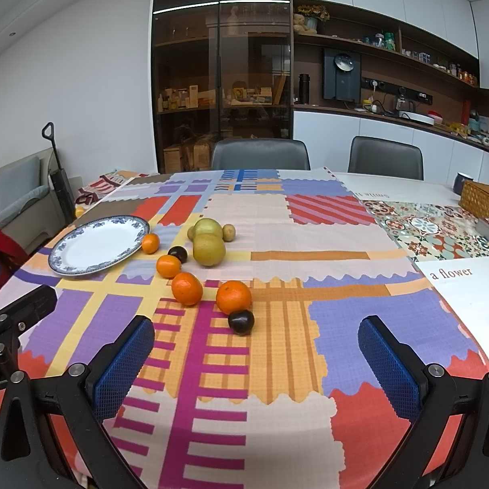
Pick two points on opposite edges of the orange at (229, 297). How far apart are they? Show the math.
Real size ~ 3.9 cm
Opposite edges: (216, 301), (250, 291)
Apparent size = sqrt((250 - 216)**2 + (301 - 291)**2) = 35 px
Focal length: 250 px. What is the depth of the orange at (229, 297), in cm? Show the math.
Distance = focal length * real size / apparent size = 250 * 3.9 / 35 = 27.9 cm
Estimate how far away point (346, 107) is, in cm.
147.7
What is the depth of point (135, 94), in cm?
142.3
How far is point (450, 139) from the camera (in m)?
1.18
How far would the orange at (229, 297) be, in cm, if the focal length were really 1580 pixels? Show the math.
Distance = focal length * real size / apparent size = 1580 * 3.9 / 35 = 176.1 cm
